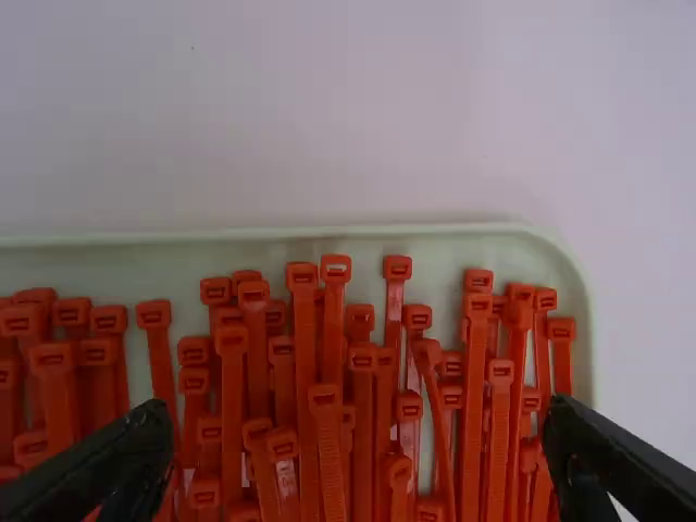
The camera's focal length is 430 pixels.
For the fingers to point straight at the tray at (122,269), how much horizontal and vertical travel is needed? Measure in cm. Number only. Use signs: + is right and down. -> -7.3, -1.5
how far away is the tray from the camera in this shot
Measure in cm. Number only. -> 12.9
